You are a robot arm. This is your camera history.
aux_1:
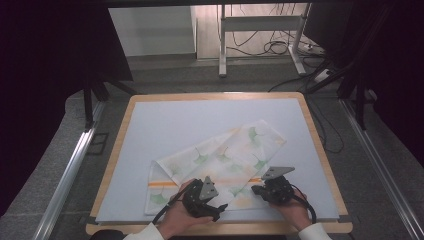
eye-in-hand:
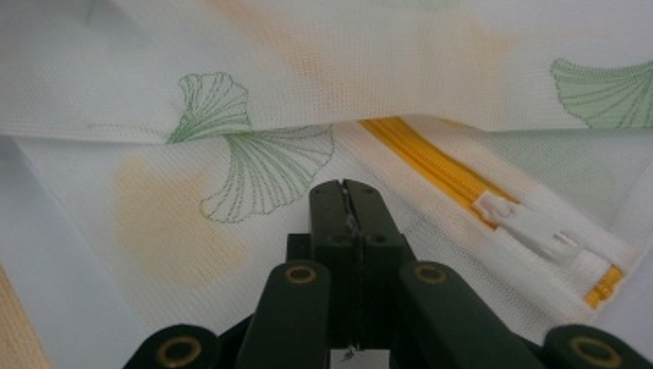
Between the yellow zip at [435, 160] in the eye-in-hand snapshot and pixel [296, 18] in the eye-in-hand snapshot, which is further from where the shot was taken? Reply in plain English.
Of pixel [296, 18] in the eye-in-hand snapshot and the yellow zip at [435, 160] in the eye-in-hand snapshot, the one farther from the camera is pixel [296, 18] in the eye-in-hand snapshot.
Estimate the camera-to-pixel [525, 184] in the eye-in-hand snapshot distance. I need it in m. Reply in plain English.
The distance between the lens and pixel [525, 184] in the eye-in-hand snapshot is 0.111 m.
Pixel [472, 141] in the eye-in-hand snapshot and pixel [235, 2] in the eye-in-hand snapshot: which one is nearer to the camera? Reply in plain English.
Between pixel [472, 141] in the eye-in-hand snapshot and pixel [235, 2] in the eye-in-hand snapshot, the one closer to the camera is pixel [472, 141] in the eye-in-hand snapshot.
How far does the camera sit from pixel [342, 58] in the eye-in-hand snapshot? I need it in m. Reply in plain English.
Pixel [342, 58] in the eye-in-hand snapshot lies at roughly 0.135 m from the camera.
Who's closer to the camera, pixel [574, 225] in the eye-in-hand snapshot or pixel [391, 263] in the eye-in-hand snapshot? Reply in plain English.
Of pixel [574, 225] in the eye-in-hand snapshot and pixel [391, 263] in the eye-in-hand snapshot, the one in front from the camera's view is pixel [391, 263] in the eye-in-hand snapshot.
